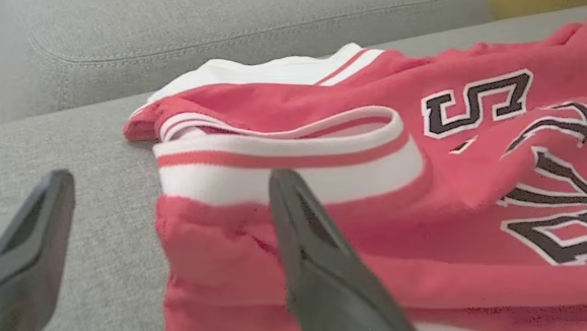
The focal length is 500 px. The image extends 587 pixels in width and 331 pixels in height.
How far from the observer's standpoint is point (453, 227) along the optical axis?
0.556 feet

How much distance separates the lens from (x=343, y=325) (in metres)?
0.078

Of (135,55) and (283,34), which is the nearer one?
(135,55)

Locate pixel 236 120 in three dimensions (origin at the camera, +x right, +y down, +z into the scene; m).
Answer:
(-0.028, -0.022, 0.241)

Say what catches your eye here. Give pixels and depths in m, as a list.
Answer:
- garment (536, 208): 0.211 m

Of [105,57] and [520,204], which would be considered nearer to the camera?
[520,204]

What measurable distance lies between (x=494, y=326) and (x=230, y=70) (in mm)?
216

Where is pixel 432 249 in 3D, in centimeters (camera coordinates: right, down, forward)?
(4.1, 2.5, 16.6)

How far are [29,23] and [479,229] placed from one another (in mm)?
451

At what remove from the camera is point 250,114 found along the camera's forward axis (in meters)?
0.242

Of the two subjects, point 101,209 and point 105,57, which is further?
point 105,57

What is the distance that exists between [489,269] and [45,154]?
19.5cm

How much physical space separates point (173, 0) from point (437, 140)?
32.0 centimetres

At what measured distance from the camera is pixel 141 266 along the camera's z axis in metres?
0.174

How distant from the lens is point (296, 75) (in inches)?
11.93

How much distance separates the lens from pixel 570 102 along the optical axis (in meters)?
0.264

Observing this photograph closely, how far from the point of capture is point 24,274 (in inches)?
2.73

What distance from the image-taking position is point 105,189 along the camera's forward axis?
0.684 feet
